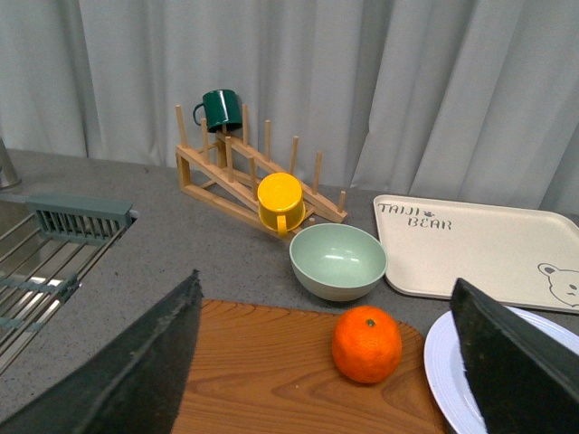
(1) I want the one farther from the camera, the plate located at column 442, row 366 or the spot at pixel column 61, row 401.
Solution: the plate located at column 442, row 366
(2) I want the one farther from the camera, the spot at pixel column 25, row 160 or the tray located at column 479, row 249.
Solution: the spot at pixel column 25, row 160
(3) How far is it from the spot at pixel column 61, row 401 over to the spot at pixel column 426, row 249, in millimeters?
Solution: 626 millimeters
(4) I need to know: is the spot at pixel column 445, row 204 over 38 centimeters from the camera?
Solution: yep
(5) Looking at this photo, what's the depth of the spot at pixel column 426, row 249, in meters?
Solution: 0.621 meters
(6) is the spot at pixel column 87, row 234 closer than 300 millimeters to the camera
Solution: nope
